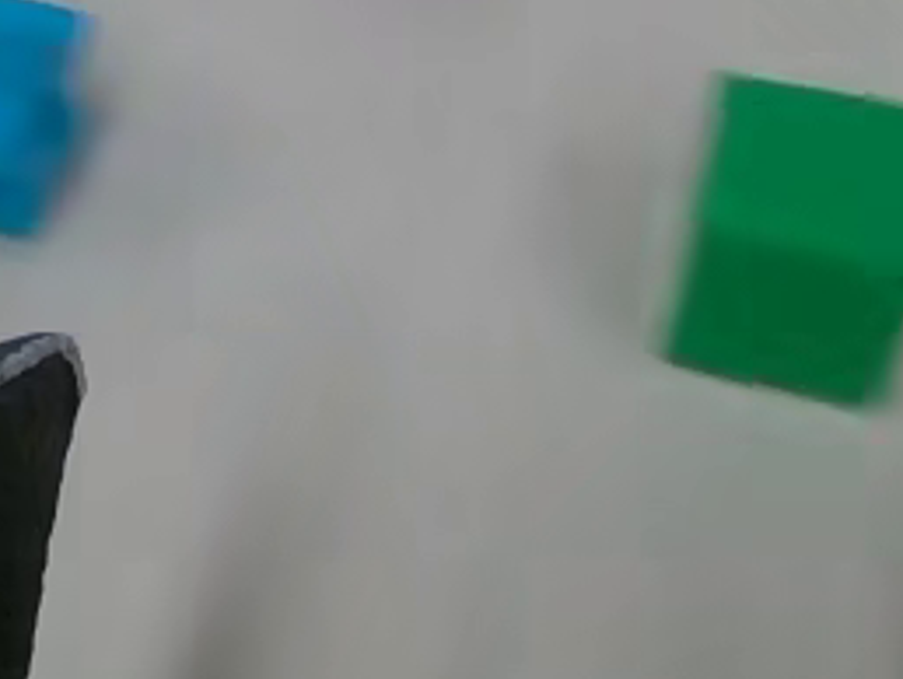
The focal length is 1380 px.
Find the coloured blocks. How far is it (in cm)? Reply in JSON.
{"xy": [810, 232], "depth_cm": 15.9}
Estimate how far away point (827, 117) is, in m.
0.172
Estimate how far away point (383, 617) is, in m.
0.155
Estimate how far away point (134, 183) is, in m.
0.203
